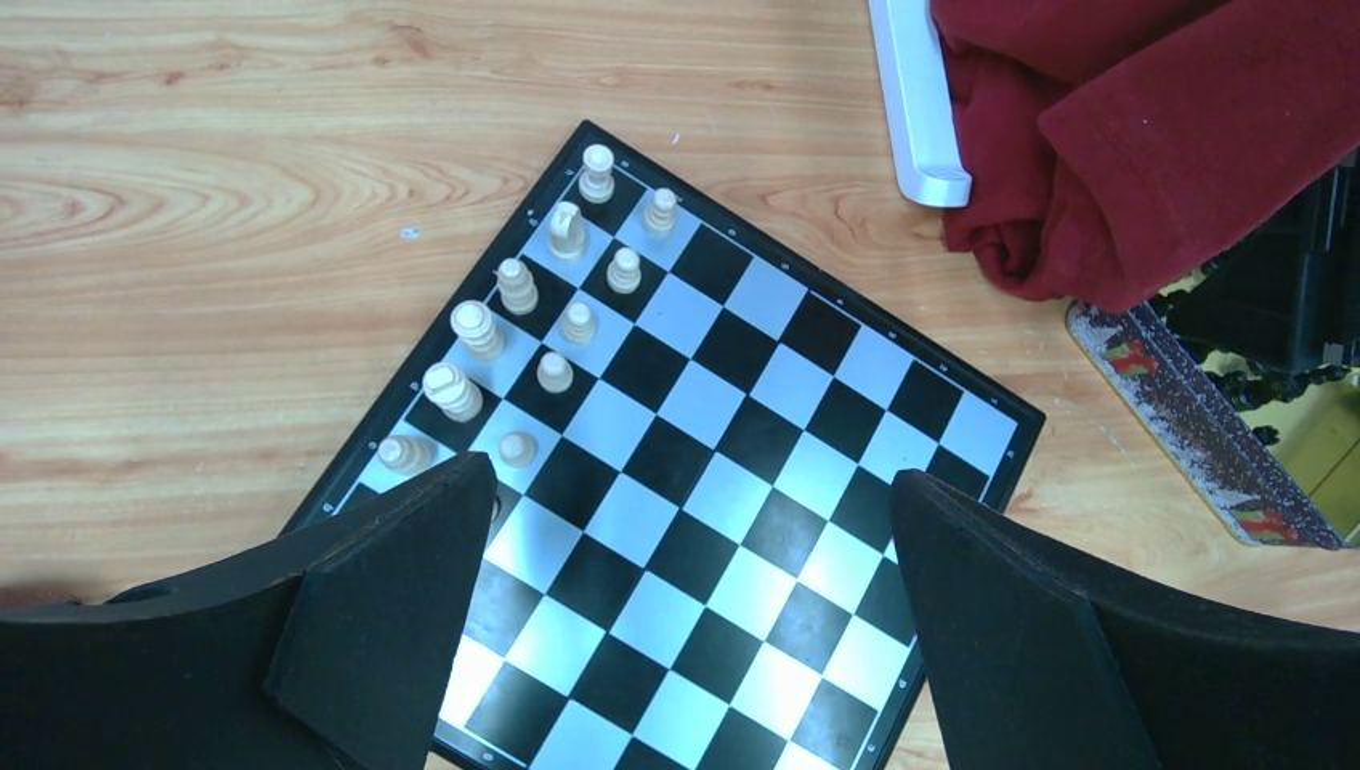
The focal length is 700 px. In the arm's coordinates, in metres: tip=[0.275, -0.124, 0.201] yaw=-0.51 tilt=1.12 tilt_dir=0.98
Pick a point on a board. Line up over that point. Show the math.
Board: at (692, 637)
Where the gripper would land: (632, 519)
Offset right in the picture ≈ 0.029 m
Offset up in the picture ≈ -0.051 m
Picture right, in the arm's axes = (cos(yaw), sin(yaw)) = (cos(-0.51), sin(-0.51)) = (0.873, -0.488)
Picture up, in the arm's axes = (-sin(yaw), cos(yaw)) = (0.488, 0.873)
Move = offset right × picture right + offset up × picture up = 0.029 × (0.873, -0.488) + (-0.051) × (0.488, 0.873) = (0.000, -0.059) m
New position = tip + move = (0.275, -0.124) + (0.000, -0.059) = (0.275, -0.183) m
Length of the move = √(0.000² + (-0.059)²) = 0.059 m
Lined up already (within 0.02 m)? 0.059 ≥ 0.02, so no
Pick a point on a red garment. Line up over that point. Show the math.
Red garment: at (1153, 113)
Where the gripper would land: (632, 519)
Offset right in the picture ≈ 0.188 m
Offset up in the picture ≈ 0.154 m
Picture right, in the arm's axes = (cos(yaw), sin(yaw)) = (cos(-0.51), sin(-0.51)) = (0.873, -0.488)
Picture up, in the arm's axes = (-sin(yaw), cos(yaw)) = (0.488, 0.873)
Move = offset right × picture right + offset up × picture up = 0.188 × (0.873, -0.488) + 0.154 × (0.488, 0.873) = (0.239, 0.043) m
New position = tip + move = (0.275, -0.124) + (0.239, 0.043) = (0.514, -0.081) m
Length of the move = √(0.239² + 0.043²) = 0.243 m
Lined up already (within 0.02 m)? 0.243 ≥ 0.02, so no
